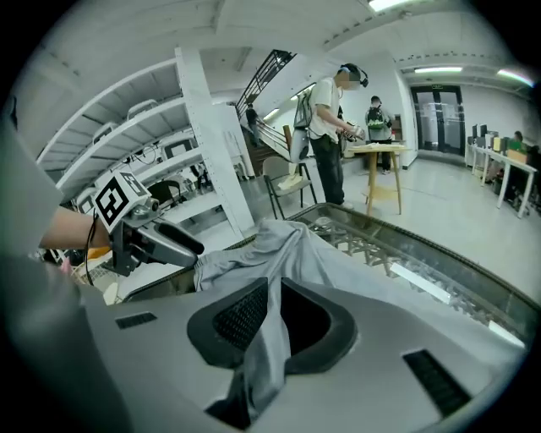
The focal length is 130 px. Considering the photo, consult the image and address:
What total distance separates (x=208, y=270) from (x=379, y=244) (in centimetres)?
30.7

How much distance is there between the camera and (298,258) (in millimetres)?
188

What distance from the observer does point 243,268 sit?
205mm

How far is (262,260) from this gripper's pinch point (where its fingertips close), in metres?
0.11

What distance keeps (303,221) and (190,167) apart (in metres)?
1.55

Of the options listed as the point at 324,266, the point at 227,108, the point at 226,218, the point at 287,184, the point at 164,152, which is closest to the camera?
the point at 324,266

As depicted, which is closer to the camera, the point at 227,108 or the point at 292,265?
the point at 292,265

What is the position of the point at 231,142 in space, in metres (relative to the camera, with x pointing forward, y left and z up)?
(3.132, 1.110, 2.025)

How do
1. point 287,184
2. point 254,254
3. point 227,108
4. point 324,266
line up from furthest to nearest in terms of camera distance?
point 227,108 > point 287,184 > point 254,254 > point 324,266

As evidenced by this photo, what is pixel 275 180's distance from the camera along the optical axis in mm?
1508

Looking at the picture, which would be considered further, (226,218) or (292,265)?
(226,218)

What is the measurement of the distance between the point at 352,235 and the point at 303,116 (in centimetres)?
125.3

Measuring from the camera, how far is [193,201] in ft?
3.97

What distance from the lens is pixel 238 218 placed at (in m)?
1.60

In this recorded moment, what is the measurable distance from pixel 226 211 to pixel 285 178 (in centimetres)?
82.4

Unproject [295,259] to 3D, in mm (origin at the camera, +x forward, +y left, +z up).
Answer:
(191, -37, -66)

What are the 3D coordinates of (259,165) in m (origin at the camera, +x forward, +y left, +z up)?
(3.869, 0.373, 1.615)

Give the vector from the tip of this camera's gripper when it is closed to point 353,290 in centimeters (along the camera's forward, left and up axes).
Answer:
(2.1, -10.7, -3.7)

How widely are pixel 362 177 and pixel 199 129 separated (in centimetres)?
284.0

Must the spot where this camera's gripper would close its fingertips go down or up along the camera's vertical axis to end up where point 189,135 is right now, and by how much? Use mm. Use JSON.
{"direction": "up", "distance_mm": 780}

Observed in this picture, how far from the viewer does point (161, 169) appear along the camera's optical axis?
715mm

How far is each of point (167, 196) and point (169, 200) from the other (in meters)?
0.05

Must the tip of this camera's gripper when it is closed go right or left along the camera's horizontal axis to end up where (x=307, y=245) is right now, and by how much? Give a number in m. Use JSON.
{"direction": "right", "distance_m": 0.063}

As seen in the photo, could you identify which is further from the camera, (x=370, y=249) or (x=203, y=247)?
(x=203, y=247)

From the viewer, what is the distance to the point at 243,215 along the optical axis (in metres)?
1.62

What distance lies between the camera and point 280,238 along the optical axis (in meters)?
0.21

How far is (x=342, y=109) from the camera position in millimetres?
2661
